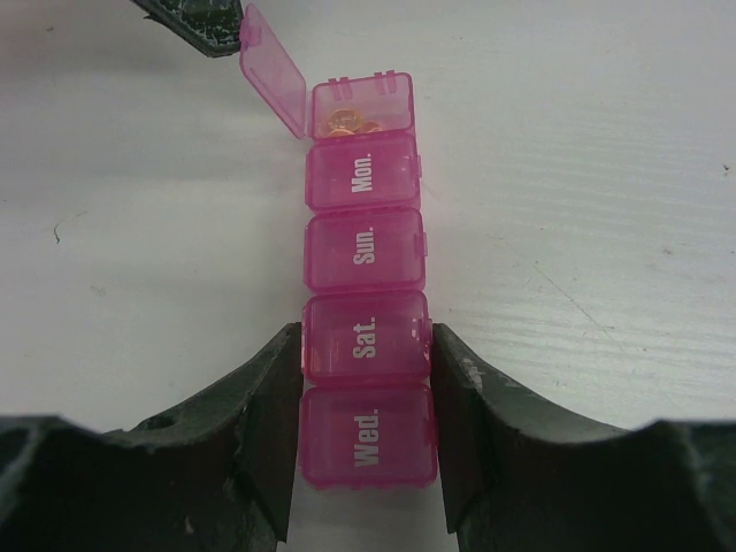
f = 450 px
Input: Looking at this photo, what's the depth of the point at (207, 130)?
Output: 199 mm
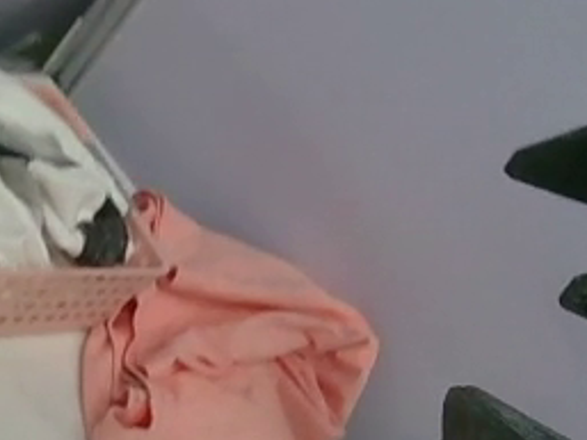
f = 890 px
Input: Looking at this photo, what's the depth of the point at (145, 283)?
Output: 683 mm
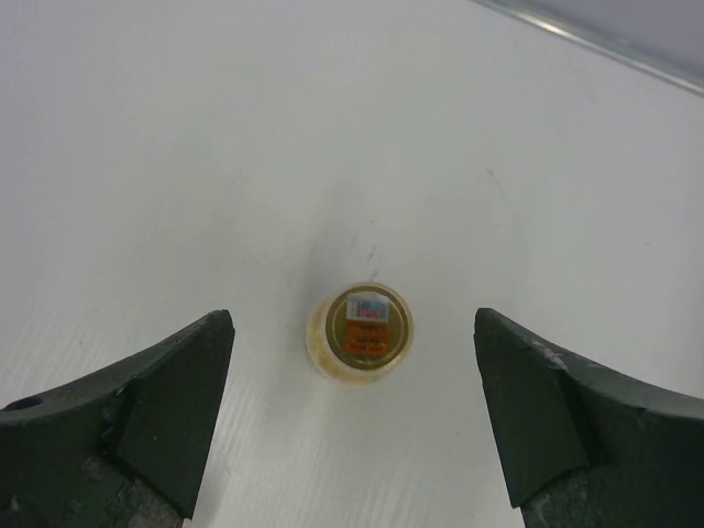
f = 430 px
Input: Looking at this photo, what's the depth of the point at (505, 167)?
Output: 322 mm
